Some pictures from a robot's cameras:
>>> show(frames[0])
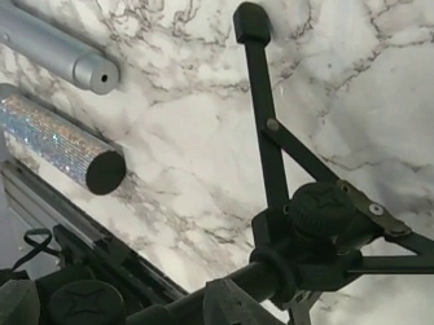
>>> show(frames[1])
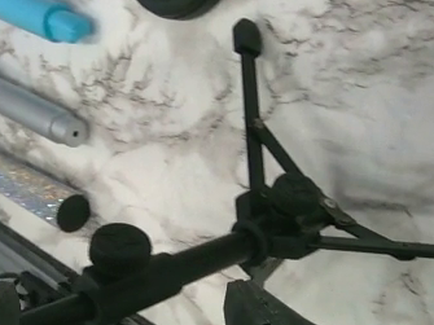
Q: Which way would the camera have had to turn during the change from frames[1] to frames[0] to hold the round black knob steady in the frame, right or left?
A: right
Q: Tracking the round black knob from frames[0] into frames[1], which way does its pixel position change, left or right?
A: left
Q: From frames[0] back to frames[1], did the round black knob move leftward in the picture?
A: yes
